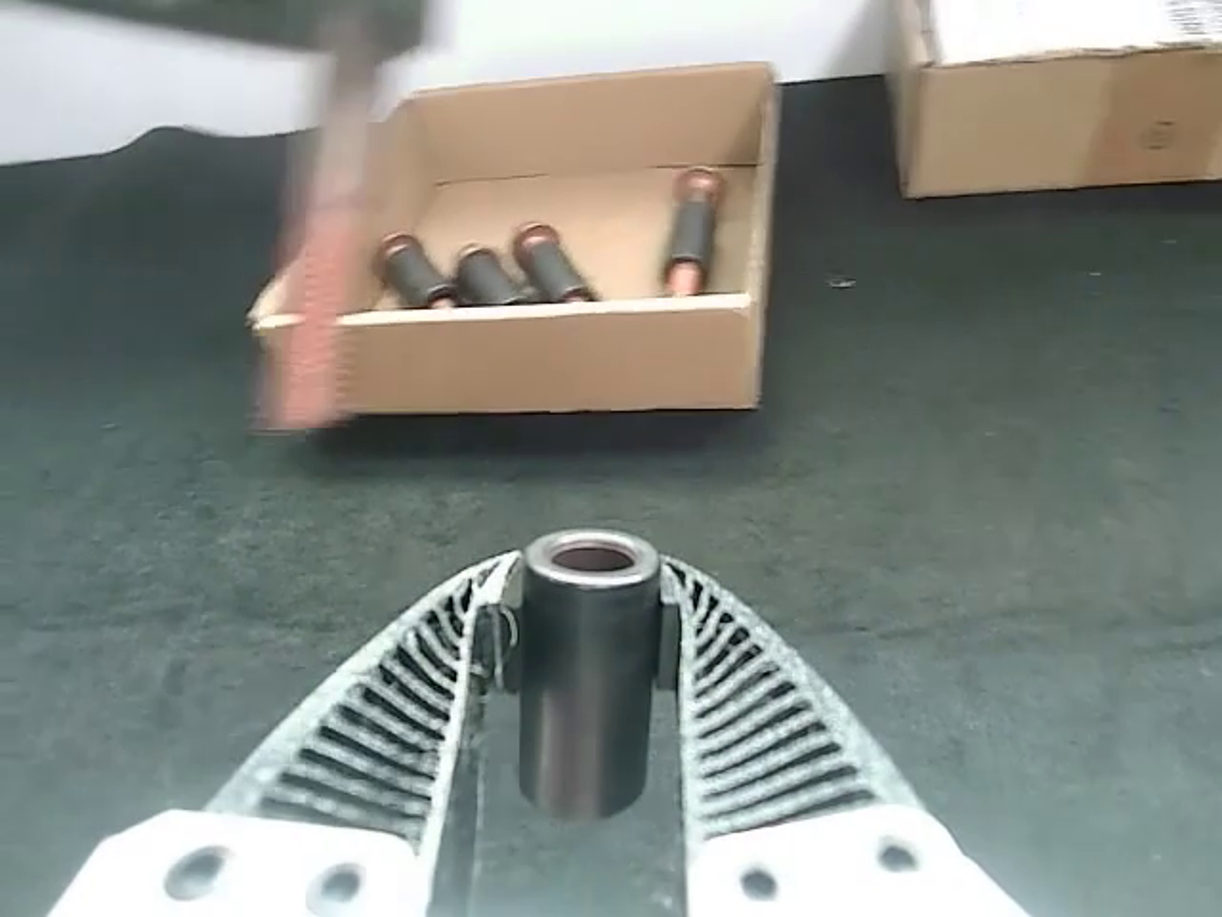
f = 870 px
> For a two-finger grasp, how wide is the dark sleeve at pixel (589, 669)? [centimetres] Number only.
2.0
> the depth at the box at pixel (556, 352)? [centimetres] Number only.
26.2
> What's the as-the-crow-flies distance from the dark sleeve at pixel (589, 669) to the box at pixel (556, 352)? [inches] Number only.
6.2
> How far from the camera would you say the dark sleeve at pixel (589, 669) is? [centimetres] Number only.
11.5
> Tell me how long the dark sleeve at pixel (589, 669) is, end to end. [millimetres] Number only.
40
